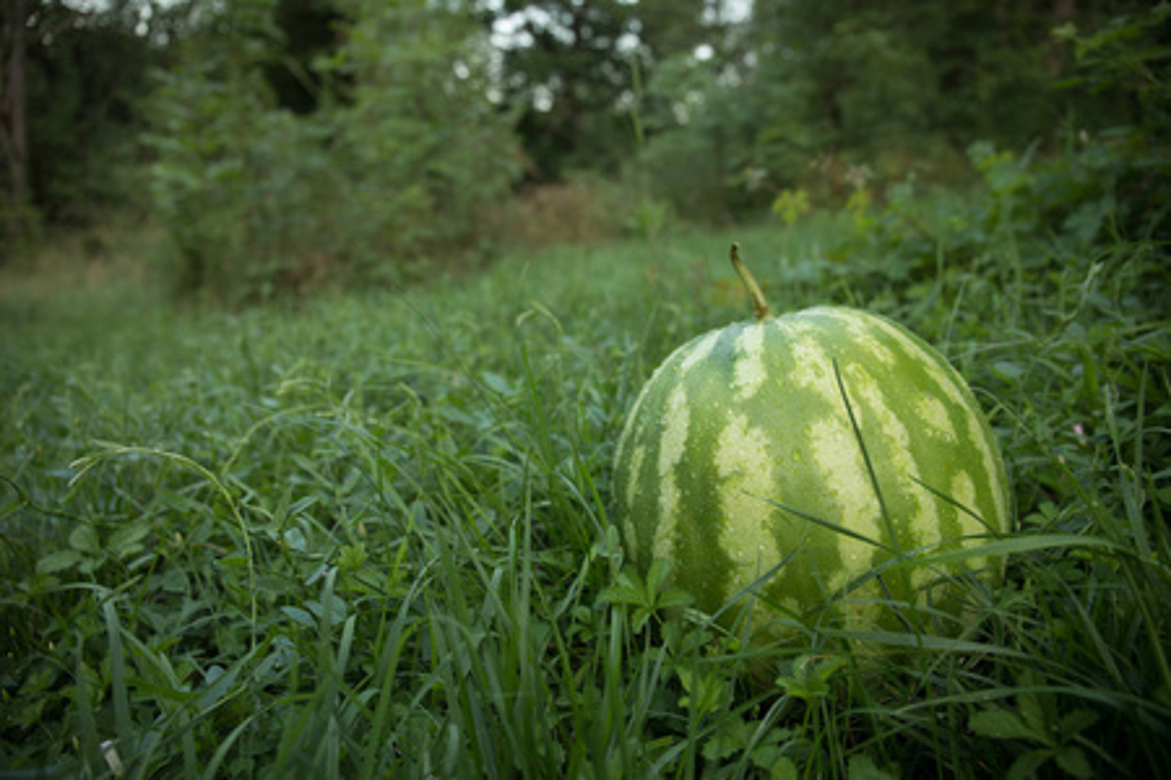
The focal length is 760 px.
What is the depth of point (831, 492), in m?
0.494
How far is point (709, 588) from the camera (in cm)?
52.6
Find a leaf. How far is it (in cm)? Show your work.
Position in the image: (1000, 724)
Endpoints: (969, 721), (1034, 731)
Span in the image = sqrt((1034 - 969)^2 + (731 - 721)^2) = 66 px
True span: about 3.4 cm
Distance from the camera = focal length * true span / span in the image = 760 * 3.4 / 66 = 39.2 cm
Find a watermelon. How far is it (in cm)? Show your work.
Position in the image: (813, 474)
Endpoints: (625, 432), (1005, 521)
Span in the image = sqrt((1005 - 625)^2 + (521 - 432)^2) = 390 px
True span: about 26.4 cm
Distance from the camera = focal length * true span / span in the image = 760 * 26.4 / 390 = 51.4 cm
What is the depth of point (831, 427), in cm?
50.7
